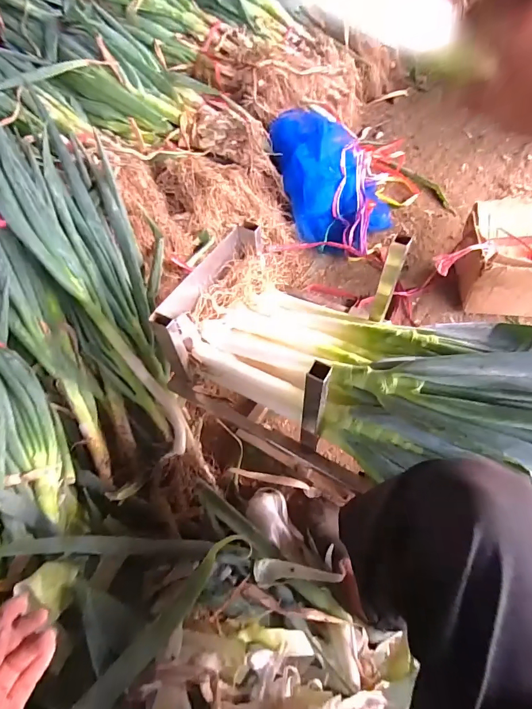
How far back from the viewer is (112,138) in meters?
1.05

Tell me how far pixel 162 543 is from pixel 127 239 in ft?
2.08

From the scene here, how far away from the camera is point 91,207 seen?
871mm

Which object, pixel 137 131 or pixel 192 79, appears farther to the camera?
pixel 192 79

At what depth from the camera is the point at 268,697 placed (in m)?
0.54

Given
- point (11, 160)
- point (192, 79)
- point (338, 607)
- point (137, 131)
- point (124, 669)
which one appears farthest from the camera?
point (192, 79)

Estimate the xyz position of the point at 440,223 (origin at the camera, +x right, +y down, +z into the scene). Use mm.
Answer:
(529, -397, 1185)

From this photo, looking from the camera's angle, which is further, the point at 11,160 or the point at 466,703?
the point at 11,160

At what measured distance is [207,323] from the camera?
715 mm

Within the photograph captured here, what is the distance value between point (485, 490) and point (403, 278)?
834 mm

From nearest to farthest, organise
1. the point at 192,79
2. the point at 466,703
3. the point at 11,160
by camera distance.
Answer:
the point at 466,703 < the point at 11,160 < the point at 192,79

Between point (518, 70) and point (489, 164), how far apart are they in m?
1.29

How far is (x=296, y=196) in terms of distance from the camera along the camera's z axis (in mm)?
1161

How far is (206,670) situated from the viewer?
522 mm

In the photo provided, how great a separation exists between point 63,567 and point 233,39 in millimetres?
1378

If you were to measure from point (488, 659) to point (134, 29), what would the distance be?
149.8 centimetres

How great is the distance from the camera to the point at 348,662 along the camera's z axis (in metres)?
0.58

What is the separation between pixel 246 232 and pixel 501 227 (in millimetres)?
685

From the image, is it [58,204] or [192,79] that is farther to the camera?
[192,79]

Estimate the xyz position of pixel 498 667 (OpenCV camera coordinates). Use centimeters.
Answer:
(18.1, 24.4, 30.5)

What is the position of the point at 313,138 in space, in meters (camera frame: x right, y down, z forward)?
(0.137, -0.617, 1.114)

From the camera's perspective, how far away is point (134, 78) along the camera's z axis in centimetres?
102.6

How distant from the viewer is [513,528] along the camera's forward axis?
1.060 feet
